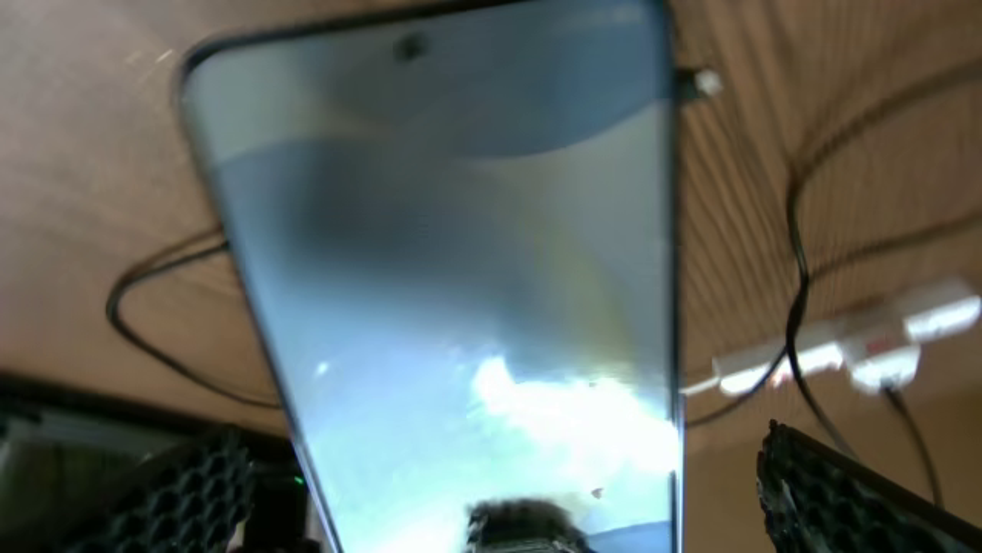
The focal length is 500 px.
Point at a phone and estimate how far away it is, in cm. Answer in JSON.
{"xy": [434, 143], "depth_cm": 7.4}
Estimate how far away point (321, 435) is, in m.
0.098
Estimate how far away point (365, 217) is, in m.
0.079
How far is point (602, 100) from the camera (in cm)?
7.1
